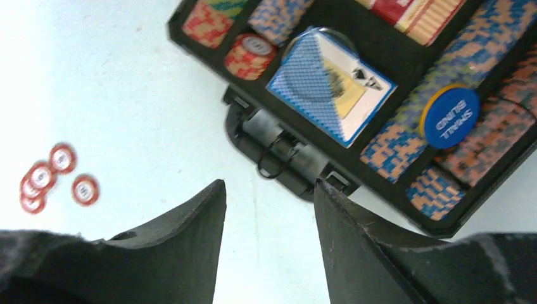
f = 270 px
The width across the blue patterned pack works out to 90 mm.
